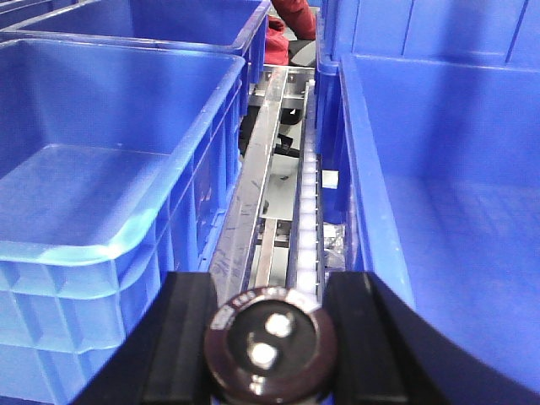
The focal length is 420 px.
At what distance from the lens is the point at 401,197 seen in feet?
1.85

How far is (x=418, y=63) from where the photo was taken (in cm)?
53.2

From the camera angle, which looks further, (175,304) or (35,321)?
(35,321)

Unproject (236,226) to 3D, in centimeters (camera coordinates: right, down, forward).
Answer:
(-3.9, 4.4, 48.6)

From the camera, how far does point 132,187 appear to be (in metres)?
0.56

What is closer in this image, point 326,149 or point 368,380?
point 368,380

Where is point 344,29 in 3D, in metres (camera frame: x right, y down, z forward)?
(0.094, -0.202, 0.542)

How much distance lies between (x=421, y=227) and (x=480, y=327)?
14.4cm

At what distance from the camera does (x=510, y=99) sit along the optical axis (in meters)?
0.54

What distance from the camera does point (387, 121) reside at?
22.50 inches

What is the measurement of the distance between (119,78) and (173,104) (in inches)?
3.13

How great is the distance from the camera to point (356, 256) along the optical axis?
25.0cm

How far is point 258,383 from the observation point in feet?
0.26

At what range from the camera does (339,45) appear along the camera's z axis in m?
0.56

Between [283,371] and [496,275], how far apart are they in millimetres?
443

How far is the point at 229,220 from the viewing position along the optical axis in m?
0.49

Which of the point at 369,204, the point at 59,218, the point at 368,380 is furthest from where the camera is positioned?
the point at 59,218

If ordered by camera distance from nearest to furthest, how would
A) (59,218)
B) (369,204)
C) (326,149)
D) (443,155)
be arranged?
(369,204), (59,218), (443,155), (326,149)

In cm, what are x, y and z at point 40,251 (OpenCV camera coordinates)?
(-11.4, 3.2, 21.2)

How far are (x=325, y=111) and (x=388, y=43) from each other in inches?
4.92

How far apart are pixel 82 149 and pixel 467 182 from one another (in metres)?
0.56

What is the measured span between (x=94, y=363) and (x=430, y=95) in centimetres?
47.9

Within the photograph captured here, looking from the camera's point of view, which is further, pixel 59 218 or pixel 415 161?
pixel 415 161
